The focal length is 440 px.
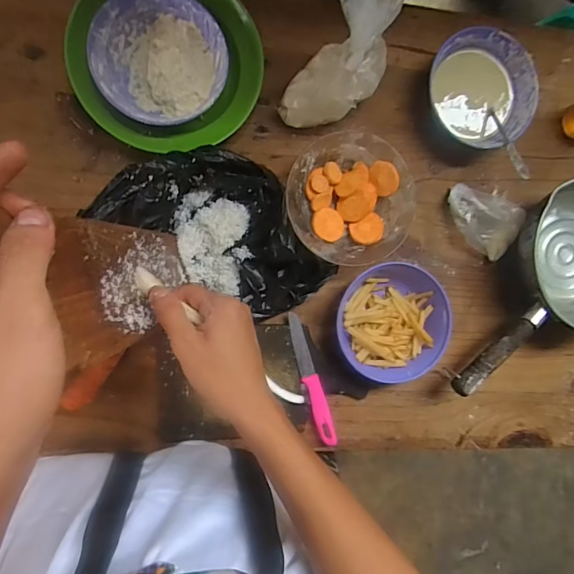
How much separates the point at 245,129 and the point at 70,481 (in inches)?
17.99

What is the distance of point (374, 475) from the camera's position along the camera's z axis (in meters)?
1.642

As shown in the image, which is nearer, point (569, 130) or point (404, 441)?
point (404, 441)

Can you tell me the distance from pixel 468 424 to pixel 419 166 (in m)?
0.382

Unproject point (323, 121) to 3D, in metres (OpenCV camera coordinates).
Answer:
(0.047, -0.212, 0.560)

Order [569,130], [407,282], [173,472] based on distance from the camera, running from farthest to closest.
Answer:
1. [569,130]
2. [407,282]
3. [173,472]

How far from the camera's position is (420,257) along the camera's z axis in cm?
61.7

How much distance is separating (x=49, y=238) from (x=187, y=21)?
1.442 feet

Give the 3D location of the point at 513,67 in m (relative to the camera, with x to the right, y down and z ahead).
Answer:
(0.320, -0.309, 0.616)

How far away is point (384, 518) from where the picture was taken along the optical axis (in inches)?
65.67

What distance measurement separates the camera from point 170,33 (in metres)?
0.525

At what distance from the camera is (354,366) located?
54.9 centimetres

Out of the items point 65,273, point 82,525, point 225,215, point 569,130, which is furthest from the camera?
point 569,130

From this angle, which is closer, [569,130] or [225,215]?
[225,215]

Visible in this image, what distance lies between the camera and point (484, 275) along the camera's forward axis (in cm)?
64.0

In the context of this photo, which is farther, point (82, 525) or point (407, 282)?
point (407, 282)

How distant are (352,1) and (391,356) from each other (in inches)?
15.69

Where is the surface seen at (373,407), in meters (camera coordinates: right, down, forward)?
(0.119, 0.165, 0.600)

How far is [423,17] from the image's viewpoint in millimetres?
633

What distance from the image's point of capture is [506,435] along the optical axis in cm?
65.3

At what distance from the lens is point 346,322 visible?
56.7cm

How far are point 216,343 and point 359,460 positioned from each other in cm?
141.7

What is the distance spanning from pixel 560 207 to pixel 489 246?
0.418ft
